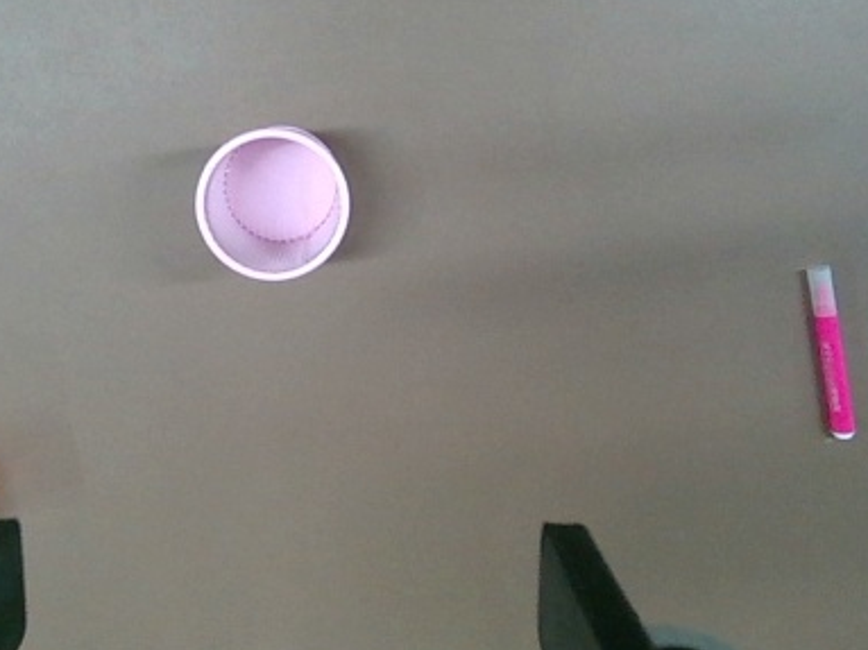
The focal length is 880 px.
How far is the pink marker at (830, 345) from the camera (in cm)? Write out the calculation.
True span ≈ 13.3 cm
Opposite edges: (819, 265), (844, 438)
Span in pixels = √((844 − 819)² + (438 − 265)²) = 175 px
Distance = focal length × true span ÷ span in pixels = 880 × 13.3 ÷ 175 = 66.9 cm
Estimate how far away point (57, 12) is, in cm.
58.9
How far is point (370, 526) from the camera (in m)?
0.66
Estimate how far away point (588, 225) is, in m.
0.62
